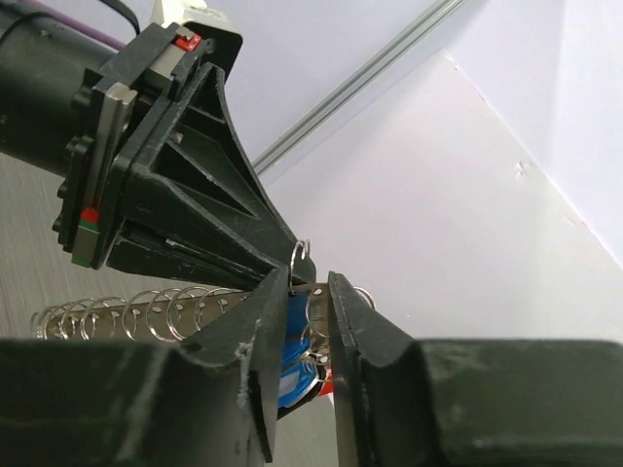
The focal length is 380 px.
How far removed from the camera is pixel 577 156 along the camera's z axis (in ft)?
2.150

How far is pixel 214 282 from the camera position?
0.149m

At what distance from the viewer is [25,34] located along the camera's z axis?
0.429 feet

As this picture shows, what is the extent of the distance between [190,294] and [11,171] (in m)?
0.506

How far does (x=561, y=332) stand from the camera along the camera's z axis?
0.645 metres

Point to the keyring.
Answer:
(300, 257)

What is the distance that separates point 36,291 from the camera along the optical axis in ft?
1.457

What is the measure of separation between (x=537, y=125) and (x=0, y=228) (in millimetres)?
841

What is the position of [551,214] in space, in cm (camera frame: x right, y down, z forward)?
(42.0, -3.3, 66.6)

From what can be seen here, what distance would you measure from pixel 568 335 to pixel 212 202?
0.709 meters

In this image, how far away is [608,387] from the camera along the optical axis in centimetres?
3.2

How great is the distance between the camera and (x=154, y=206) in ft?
0.410

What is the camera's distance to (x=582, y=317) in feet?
2.075

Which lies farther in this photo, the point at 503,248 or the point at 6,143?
the point at 503,248

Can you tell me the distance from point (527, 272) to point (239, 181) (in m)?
0.664

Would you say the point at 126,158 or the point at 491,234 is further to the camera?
the point at 491,234

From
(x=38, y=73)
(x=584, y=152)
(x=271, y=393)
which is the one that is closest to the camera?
(x=271, y=393)

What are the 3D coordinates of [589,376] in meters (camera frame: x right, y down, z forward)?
(0.024, 0.012, 0.033)
